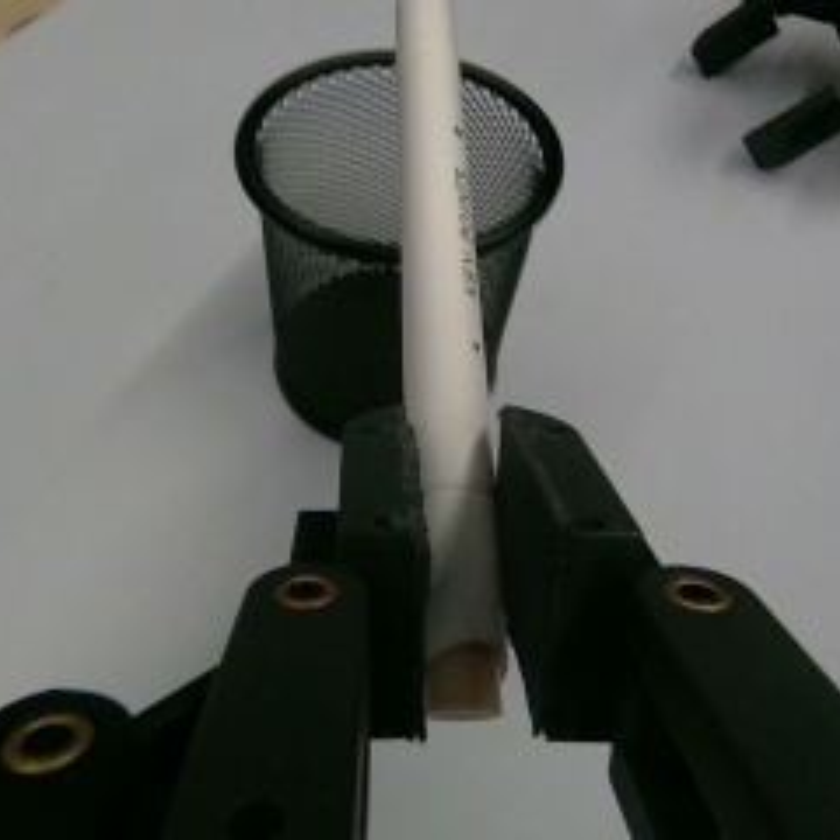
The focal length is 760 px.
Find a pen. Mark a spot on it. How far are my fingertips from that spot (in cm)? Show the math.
Where the fingertips would meet: pixel (453, 470), depth ≈ 11.4 cm
Pen: pixel (442, 264), depth ≈ 14.6 cm
Forward = object depth − fingertip depth = 14.6 − 11.4 = 3.2 cm
Right of the fingertips ≈ 0.1 cm
Down from the fingertips ≈ -3.8 cm
Distance = √(forward² + right² + down²) = √(3.2² + 0.1² + (-3.8)²) = 5.0 cm
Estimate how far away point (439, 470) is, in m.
0.113
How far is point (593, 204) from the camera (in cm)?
34.7
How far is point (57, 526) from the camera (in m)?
0.251
